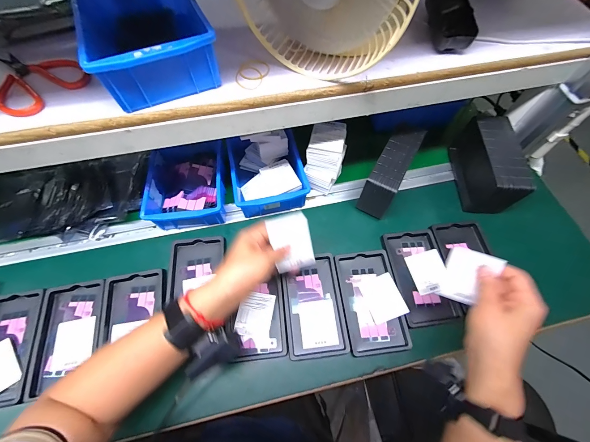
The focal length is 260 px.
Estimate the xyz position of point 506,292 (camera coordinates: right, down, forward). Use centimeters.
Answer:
(25.7, 8.7, 31.6)

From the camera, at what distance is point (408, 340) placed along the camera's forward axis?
39.9 centimetres

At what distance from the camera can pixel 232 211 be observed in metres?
0.51

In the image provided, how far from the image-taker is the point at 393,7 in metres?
0.28

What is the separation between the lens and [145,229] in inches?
19.46

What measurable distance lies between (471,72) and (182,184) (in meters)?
0.49

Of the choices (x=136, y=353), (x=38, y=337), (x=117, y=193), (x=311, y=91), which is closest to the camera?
(x=136, y=353)

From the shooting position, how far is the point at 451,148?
559 mm

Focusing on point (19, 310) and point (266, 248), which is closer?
point (266, 248)

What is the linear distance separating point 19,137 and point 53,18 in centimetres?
20.0

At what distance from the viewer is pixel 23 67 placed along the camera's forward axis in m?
0.33

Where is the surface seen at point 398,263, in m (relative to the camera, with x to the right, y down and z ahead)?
(0.181, 0.075, 0.456)

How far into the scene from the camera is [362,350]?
1.295 feet

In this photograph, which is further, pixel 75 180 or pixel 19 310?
pixel 75 180

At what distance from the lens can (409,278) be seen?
0.45m

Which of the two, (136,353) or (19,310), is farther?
(19,310)

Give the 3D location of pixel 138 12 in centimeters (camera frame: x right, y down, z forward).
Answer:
(-21.1, -28.3, 35.2)

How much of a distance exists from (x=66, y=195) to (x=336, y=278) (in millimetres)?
526

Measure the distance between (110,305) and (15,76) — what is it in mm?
335

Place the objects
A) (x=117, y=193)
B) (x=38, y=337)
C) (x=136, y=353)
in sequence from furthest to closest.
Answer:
(x=117, y=193)
(x=38, y=337)
(x=136, y=353)

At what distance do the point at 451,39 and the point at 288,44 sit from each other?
209 mm

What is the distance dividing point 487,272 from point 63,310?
0.63 meters

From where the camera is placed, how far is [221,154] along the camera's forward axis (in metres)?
0.50
